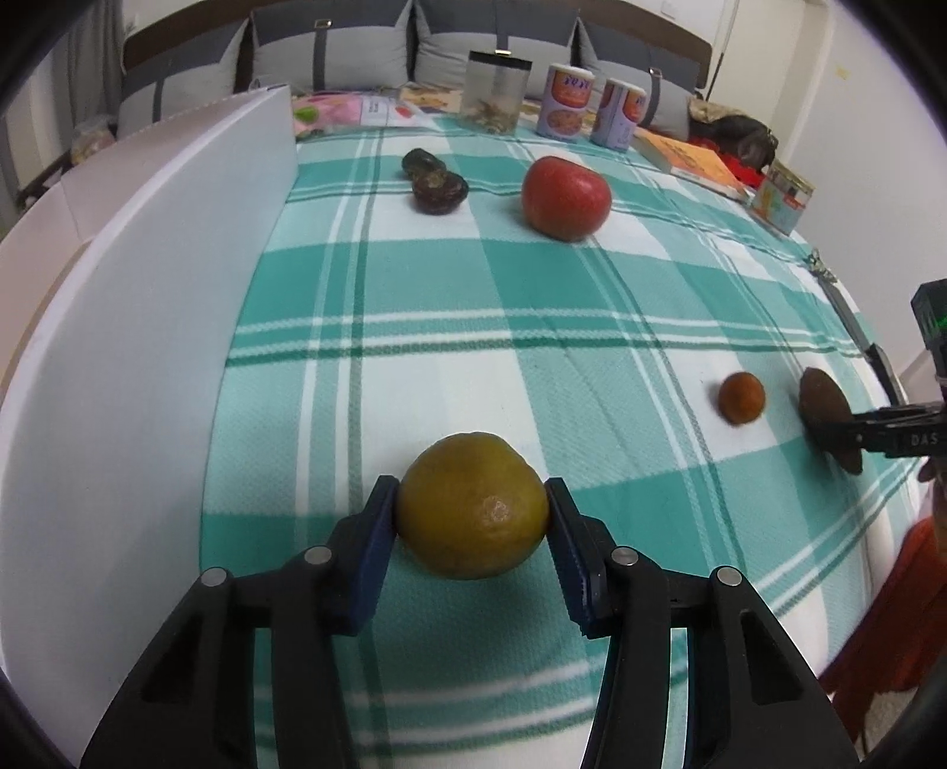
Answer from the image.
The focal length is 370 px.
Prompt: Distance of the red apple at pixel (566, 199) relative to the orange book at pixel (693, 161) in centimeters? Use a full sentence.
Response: The estimated distance from the red apple at pixel (566, 199) to the orange book at pixel (693, 161) is 47.5 cm.

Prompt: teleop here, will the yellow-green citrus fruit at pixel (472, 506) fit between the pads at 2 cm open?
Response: No.

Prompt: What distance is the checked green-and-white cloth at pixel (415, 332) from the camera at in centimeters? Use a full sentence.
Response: The range from the camera to the checked green-and-white cloth at pixel (415, 332) is 18.3 cm.

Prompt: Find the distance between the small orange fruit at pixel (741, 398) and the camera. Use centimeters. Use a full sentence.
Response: The range from the camera to the small orange fruit at pixel (741, 398) is 16.2 cm.

